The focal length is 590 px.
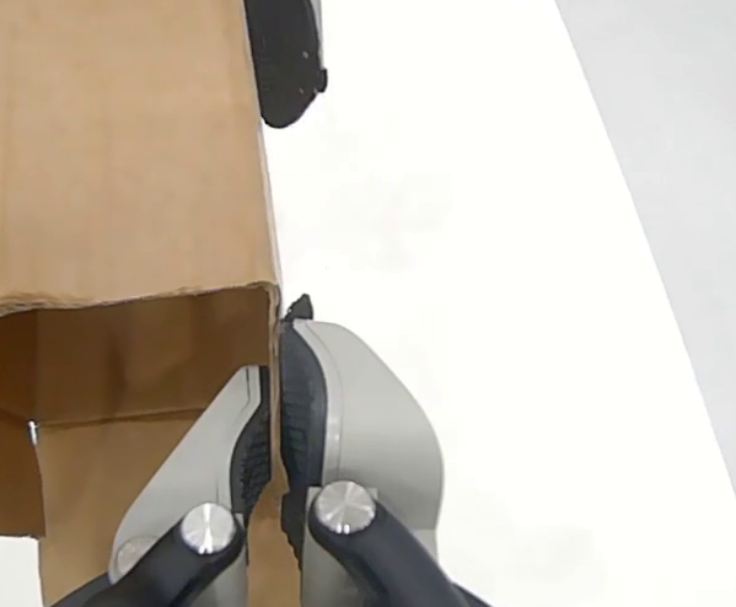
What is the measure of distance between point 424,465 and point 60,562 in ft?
0.431

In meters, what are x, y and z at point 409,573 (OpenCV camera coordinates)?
(0.005, 0.034, 0.072)

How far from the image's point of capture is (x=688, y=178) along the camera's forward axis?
123.2 cm

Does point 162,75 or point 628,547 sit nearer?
point 162,75

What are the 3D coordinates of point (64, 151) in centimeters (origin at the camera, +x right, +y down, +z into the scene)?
(-5.9, -3.0, 10.9)

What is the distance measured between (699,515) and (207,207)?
1.155ft

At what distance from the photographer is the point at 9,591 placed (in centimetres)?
28.9

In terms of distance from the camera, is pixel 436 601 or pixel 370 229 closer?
pixel 436 601

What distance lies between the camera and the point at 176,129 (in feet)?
0.373

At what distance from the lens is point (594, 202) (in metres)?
0.410

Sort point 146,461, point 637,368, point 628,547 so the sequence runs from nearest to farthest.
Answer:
point 146,461, point 628,547, point 637,368

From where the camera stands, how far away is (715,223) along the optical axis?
1.202 meters

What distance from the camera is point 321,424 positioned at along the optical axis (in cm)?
9.3

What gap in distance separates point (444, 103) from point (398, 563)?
0.397 m

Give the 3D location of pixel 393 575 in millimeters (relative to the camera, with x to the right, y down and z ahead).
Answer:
(3, 34, 72)

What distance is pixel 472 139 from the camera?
41.9cm

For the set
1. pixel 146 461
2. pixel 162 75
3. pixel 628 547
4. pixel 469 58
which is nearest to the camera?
pixel 162 75

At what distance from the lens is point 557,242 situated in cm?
39.7

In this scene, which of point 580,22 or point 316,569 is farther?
point 580,22

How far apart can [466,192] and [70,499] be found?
0.314 m

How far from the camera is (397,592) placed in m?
0.069

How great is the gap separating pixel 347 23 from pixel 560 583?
399 millimetres

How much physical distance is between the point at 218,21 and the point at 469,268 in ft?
0.913
